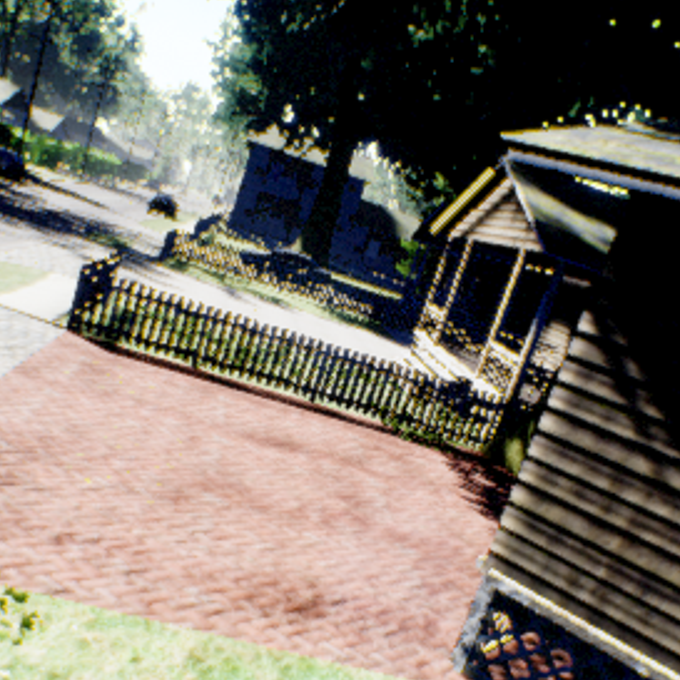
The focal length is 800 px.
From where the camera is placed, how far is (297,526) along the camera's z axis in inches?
374

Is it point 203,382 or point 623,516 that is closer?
point 623,516

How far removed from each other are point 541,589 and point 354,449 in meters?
7.29

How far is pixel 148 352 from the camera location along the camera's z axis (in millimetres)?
16142

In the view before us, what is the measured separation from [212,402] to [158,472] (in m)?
4.20

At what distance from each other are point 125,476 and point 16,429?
61.3 inches

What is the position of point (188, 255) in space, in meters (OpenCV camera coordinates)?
(-7.47, -3.91, 39.88)

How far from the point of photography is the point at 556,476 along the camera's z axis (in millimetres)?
6827

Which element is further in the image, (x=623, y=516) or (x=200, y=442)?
(x=200, y=442)

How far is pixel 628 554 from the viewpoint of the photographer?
21.0ft

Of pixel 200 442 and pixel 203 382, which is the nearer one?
pixel 200 442

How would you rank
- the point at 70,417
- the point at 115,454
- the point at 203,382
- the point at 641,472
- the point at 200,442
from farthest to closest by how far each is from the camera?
the point at 203,382
the point at 200,442
the point at 70,417
the point at 115,454
the point at 641,472

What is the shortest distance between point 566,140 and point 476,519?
7.38 meters

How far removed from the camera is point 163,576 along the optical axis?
7.21 m

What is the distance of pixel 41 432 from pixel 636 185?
7.52m

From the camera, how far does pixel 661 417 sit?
6374mm

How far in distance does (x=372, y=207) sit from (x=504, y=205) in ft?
173

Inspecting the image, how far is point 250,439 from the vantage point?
40.9 ft

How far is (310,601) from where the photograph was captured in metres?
7.65

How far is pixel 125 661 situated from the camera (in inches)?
226

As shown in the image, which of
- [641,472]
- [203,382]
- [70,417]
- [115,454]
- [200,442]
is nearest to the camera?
[641,472]

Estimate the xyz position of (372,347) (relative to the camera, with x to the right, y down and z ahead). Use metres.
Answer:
(1.14, 0.42, 28.46)

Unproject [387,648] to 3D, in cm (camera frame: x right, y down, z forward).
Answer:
(44, 292, 719)
